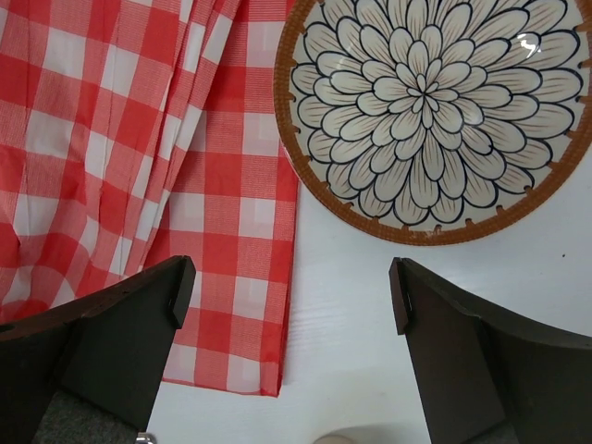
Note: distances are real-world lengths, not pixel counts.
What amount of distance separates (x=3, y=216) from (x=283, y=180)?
0.212 m

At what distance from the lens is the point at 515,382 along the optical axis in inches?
2.56

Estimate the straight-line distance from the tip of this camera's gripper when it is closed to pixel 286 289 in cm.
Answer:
13.9

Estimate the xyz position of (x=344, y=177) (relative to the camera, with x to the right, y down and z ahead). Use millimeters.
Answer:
(29, -31, 266)

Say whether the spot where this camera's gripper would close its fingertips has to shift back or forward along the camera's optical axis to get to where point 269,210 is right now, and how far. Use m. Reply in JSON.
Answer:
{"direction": "forward", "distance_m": 0.135}

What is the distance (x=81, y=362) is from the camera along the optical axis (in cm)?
8.1

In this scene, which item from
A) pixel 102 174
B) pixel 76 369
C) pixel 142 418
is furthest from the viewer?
pixel 102 174

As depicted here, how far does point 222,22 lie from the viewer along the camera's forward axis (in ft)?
0.827

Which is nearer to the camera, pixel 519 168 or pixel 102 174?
pixel 519 168

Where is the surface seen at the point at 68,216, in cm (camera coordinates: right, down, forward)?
(-19.3, -0.2, 29.5)

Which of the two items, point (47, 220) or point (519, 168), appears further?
point (47, 220)

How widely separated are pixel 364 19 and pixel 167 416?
0.374 metres

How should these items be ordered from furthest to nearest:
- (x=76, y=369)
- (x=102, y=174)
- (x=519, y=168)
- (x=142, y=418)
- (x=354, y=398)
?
(x=354, y=398), (x=102, y=174), (x=519, y=168), (x=142, y=418), (x=76, y=369)

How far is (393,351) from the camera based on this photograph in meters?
0.299

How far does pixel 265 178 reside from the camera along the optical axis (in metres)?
0.280

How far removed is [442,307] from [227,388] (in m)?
0.251

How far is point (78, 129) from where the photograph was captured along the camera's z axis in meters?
0.285

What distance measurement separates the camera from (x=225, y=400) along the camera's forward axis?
324 mm

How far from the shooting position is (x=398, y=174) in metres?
0.271

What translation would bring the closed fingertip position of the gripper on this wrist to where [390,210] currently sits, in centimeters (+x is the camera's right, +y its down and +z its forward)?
(6.8, -2.5, 11.1)

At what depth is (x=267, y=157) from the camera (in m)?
0.277

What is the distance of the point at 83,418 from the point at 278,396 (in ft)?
0.859

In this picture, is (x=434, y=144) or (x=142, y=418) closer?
(x=142, y=418)

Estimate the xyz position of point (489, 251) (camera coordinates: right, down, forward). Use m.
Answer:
(0.142, 0.024, 0.277)

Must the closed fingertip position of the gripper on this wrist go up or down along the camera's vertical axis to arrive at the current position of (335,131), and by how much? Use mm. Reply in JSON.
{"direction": "up", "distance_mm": 84}

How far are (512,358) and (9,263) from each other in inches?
13.06

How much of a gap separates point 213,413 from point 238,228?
0.177 m
